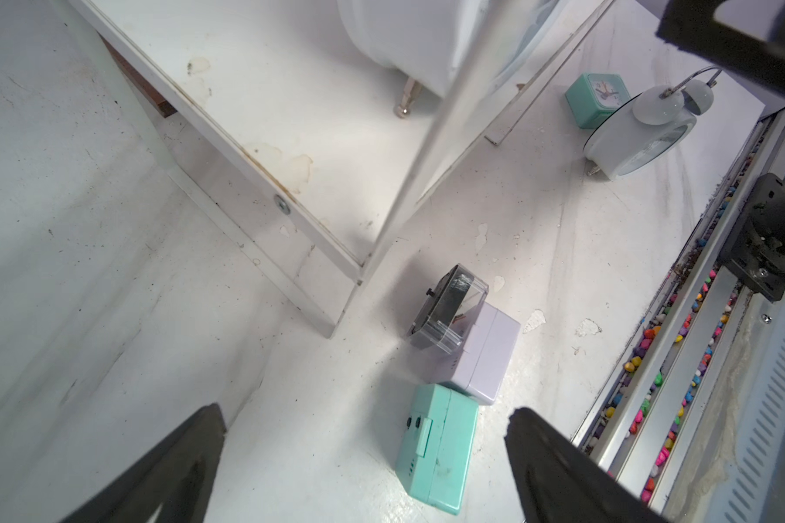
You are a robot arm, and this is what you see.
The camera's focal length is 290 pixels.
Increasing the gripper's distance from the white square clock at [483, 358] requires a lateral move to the left.
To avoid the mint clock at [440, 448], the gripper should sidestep left.
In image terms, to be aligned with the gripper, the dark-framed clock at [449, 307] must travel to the left.
